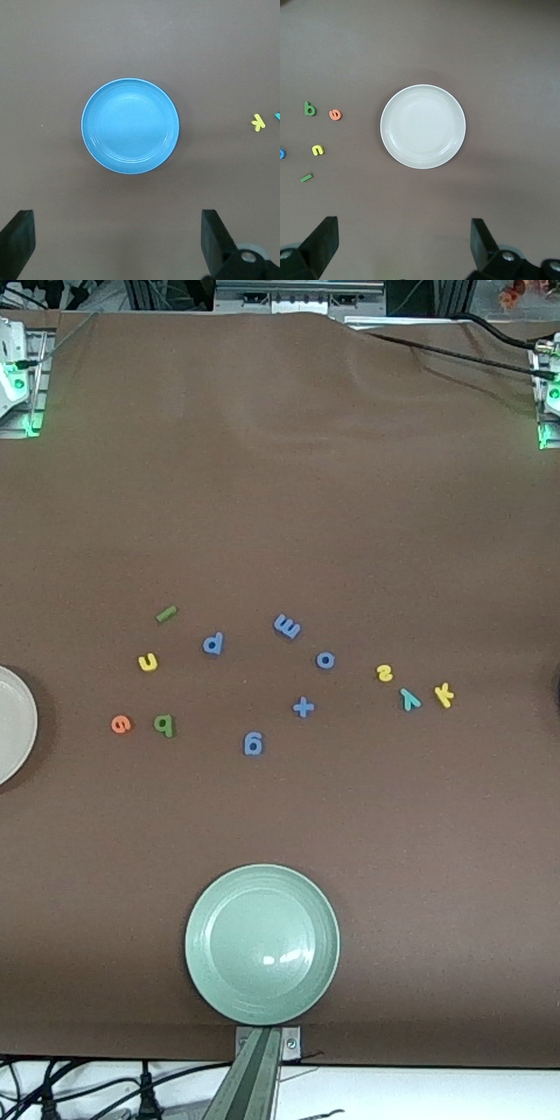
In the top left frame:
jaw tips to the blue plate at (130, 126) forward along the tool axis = 0.428 m.
